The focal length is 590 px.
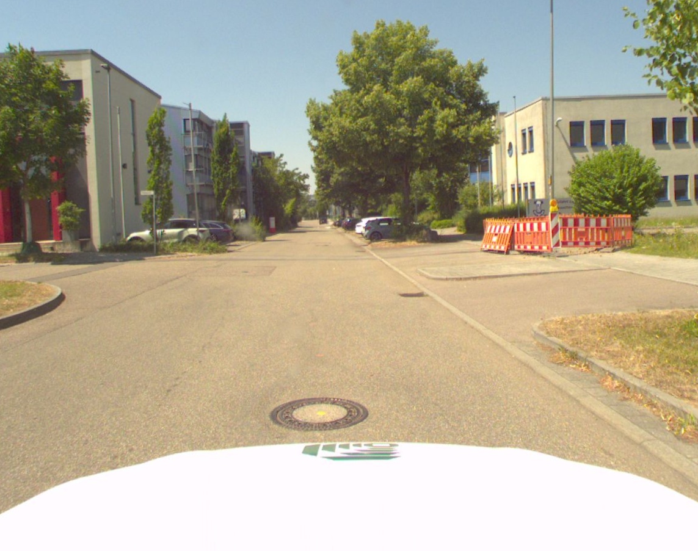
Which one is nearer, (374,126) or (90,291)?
(90,291)

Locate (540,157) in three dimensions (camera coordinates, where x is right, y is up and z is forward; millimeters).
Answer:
(11421, 7004, 34956)

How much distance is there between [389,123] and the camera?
2792cm

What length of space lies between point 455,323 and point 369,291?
407 cm

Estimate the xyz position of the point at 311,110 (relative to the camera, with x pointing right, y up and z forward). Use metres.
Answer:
(-2.07, 8.82, 31.30)

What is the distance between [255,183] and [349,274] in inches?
2244

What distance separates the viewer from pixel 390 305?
10.6 metres

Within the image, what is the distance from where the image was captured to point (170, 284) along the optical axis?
14.7 m

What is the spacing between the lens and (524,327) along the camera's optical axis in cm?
795

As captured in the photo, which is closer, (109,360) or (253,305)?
(109,360)

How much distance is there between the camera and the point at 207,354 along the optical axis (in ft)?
22.8

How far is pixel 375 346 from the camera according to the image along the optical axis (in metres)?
7.26

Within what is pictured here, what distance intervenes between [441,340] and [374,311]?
8.28 ft

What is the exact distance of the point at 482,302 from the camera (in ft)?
34.1

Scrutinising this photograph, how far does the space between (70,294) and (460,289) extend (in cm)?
835

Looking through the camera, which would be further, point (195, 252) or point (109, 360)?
point (195, 252)

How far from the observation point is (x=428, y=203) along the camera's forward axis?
5407 cm

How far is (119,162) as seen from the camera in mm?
31518

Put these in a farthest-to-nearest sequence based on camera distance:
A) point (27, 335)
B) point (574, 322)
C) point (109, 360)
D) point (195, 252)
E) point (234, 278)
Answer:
point (195, 252), point (234, 278), point (27, 335), point (574, 322), point (109, 360)

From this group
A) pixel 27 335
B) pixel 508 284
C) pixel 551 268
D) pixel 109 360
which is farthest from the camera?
pixel 551 268

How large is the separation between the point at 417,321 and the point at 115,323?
4650mm

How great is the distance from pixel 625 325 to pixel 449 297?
4217mm

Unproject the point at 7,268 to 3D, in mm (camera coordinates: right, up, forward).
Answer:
(-12582, 276, 21749)
